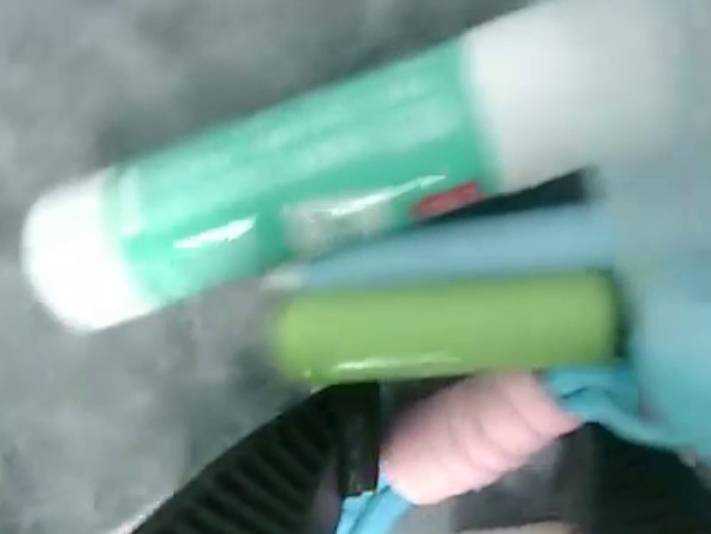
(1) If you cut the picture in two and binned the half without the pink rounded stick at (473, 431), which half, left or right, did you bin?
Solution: left
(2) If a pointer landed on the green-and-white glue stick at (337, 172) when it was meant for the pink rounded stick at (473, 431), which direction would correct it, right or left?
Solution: right
